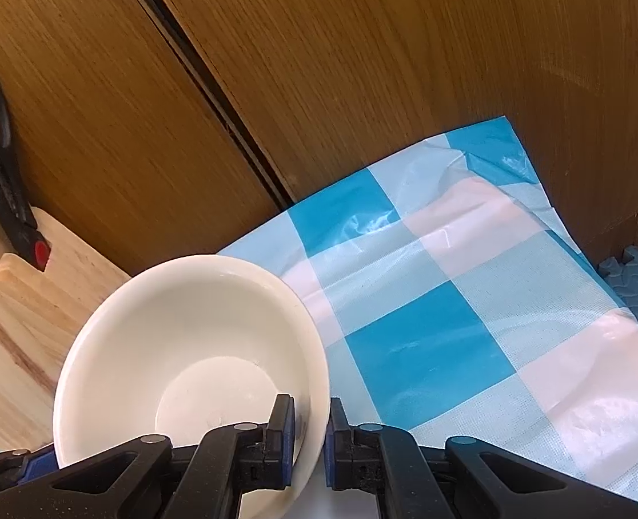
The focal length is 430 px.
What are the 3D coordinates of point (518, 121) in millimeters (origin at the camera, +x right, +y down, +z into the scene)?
(140, -101, 268)

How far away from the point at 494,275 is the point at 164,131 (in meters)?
0.186

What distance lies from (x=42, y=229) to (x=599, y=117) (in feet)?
1.329

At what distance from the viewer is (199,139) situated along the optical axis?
0.230m

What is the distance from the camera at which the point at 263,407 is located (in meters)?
0.156

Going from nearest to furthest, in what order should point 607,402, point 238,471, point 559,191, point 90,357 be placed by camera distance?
point 238,471 < point 607,402 < point 90,357 < point 559,191

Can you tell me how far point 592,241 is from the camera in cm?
40.1

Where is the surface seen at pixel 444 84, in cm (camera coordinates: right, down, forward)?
(7.7, -10.9, 24.1)

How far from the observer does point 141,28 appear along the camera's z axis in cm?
18.3

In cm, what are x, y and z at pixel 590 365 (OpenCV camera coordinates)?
(10.3, 3.7, 13.4)

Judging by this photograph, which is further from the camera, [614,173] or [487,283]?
[614,173]

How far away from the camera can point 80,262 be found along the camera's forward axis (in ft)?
0.715

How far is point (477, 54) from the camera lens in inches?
9.13

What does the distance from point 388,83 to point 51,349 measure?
234mm

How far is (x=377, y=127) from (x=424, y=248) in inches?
3.38

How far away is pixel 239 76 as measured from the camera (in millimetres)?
209

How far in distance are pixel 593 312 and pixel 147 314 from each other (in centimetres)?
18.2

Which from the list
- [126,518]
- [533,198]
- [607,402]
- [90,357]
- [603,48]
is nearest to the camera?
[126,518]

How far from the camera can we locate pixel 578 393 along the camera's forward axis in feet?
0.422

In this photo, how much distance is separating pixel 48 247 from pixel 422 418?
0.669 feet

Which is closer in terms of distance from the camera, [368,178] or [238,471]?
[238,471]

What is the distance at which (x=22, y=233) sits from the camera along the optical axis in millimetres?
174

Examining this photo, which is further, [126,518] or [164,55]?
[164,55]
